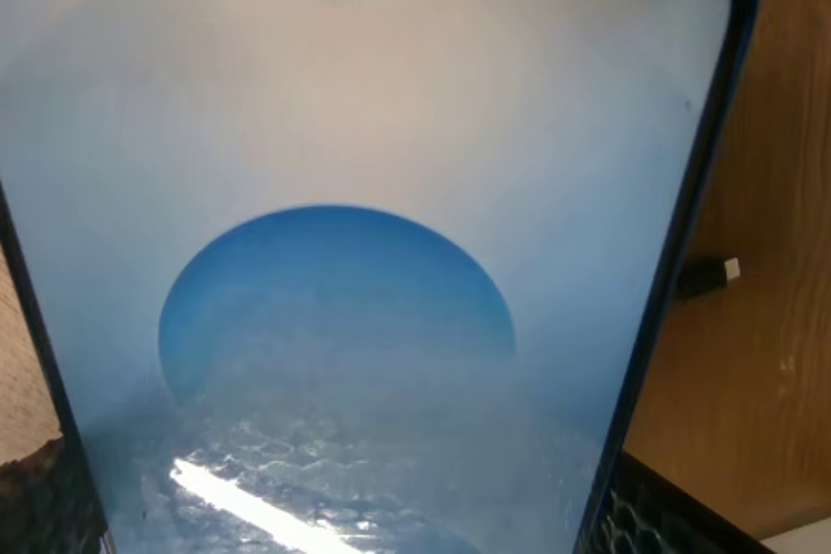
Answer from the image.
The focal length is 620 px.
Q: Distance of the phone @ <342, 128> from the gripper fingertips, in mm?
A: 58mm
